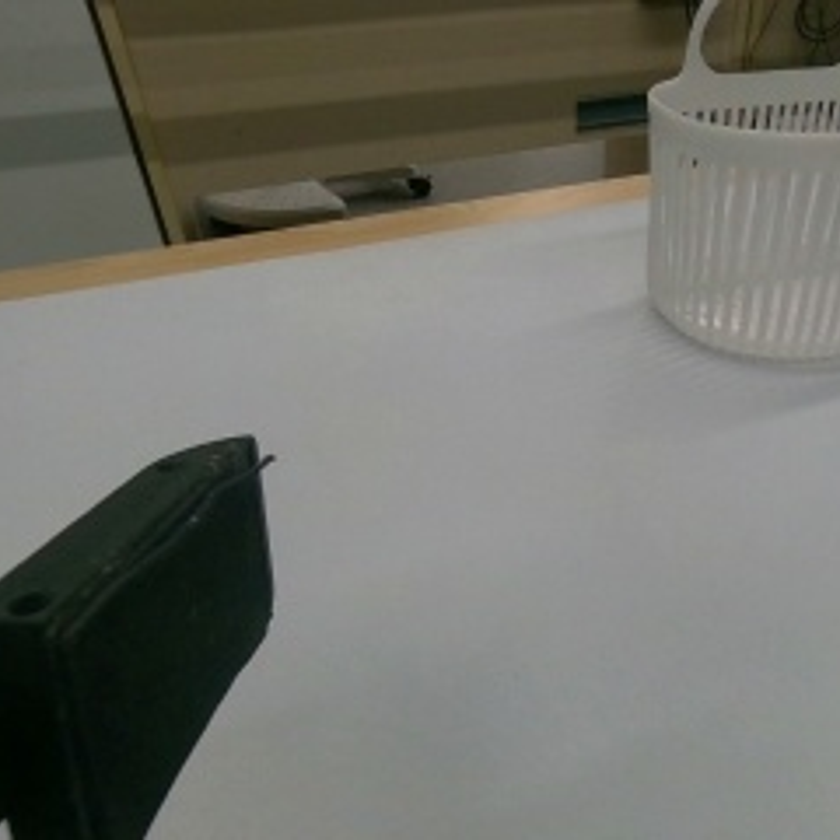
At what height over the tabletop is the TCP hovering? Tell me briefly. The drop is 9.3 cm.
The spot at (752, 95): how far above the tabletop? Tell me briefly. It's 8.7 cm up.
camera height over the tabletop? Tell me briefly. It's 16.6 cm up.
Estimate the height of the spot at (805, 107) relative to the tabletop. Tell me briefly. Its height is 8.0 cm.
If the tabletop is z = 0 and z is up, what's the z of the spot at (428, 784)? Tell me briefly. It's 0.0 cm up.
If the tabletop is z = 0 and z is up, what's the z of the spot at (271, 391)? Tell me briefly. It's 0.0 cm up.
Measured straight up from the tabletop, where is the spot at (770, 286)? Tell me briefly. It's 3.7 cm up.
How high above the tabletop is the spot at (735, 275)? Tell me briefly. It's 3.9 cm up.
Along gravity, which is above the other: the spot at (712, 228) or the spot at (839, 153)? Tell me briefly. The spot at (839, 153) is higher.
